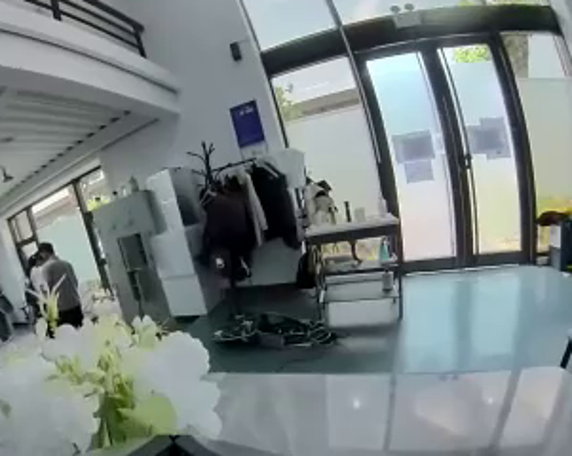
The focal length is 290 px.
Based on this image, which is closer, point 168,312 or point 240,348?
point 240,348

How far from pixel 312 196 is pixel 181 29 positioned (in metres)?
2.527

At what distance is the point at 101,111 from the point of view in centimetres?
296.3

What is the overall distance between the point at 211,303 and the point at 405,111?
2.934 meters

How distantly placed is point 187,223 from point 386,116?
7.951 feet

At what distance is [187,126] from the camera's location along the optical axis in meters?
3.304

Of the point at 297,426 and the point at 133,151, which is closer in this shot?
the point at 297,426

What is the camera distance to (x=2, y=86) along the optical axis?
1330 mm

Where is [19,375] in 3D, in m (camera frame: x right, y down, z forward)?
(-0.126, 0.068, 0.087)

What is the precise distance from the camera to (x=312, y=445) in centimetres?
35.1

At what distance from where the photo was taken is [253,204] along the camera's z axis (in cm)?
283.5

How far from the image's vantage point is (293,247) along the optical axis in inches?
117.44

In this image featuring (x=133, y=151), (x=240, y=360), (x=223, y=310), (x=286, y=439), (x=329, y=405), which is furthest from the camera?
(x=133, y=151)

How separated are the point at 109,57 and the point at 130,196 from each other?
4.990ft

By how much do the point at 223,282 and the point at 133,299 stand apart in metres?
1.157

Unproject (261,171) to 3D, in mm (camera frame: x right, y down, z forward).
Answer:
(-230, -560, 2969)

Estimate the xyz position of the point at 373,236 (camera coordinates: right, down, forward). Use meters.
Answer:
(0.685, 0.055, 2.386)

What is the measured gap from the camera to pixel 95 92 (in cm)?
207.9

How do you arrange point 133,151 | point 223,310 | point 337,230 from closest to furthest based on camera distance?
point 337,230
point 223,310
point 133,151

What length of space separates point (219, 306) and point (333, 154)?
210.2cm

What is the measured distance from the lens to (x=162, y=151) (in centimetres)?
340.1

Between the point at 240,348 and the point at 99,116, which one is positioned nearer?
the point at 240,348

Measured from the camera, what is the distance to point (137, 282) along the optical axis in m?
3.033
